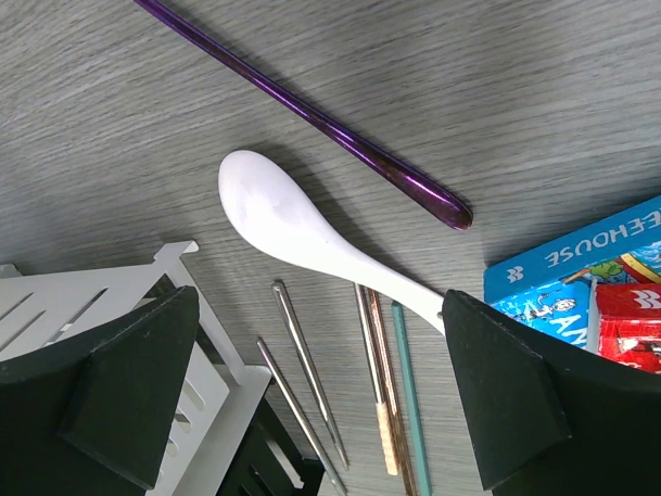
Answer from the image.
Operator: How far back from the lens is the spot at pixel column 594, row 252? Measure in millimeters. Reply in plain English.
Robot: It's about 139mm away.
Operator: depth check: the spot at pixel column 605, row 422 vs the spot at pixel column 214, row 446, which is farther
Reply in plain English.
Robot: The spot at pixel column 214, row 446 lies farther out.
Operator: The spot at pixel column 586, row 37 and the spot at pixel column 283, row 355: which of them is farther from the lens? Reply in plain English.
Robot: The spot at pixel column 283, row 355 sits farther back.
Operator: From where this photo was taken, how far away is the spot at pixel column 315, row 401? Measure in millimeters. Reply in plain English.
Robot: It's roughly 278mm from the lens.
Operator: What's the distance between the spot at pixel column 605, row 422 and the spot at pixel column 283, row 355? Measure in millimeters. Reply in plain English.
Robot: Roughly 209mm in a straight line.
Operator: Quick sanity check: the spot at pixel column 5, row 459 more than 100mm out from the camera? True or false?
Robot: false
